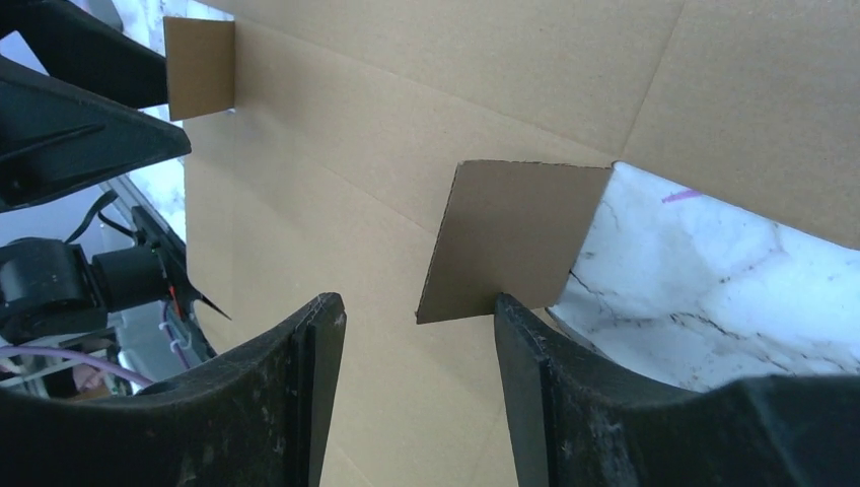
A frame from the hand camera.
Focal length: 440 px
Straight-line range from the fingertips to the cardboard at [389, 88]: 103 millimeters.
